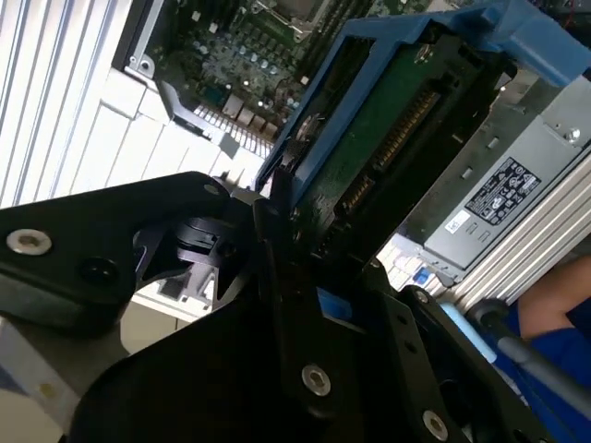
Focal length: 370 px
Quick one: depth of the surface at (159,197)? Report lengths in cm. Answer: 9.6 cm
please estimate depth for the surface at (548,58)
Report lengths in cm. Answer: 8.2 cm
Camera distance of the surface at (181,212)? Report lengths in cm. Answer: 9.7 cm
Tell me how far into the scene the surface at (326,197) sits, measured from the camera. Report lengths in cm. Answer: 12.2 cm
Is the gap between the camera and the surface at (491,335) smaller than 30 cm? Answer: no
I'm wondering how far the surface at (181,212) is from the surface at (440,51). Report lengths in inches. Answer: 3.2 in
